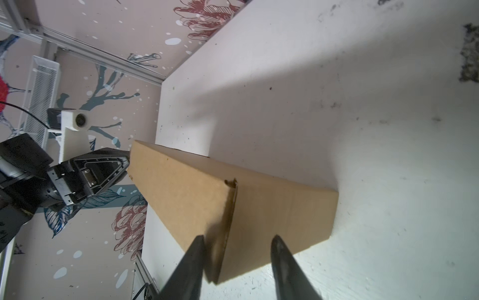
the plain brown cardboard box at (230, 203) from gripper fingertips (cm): 2.6
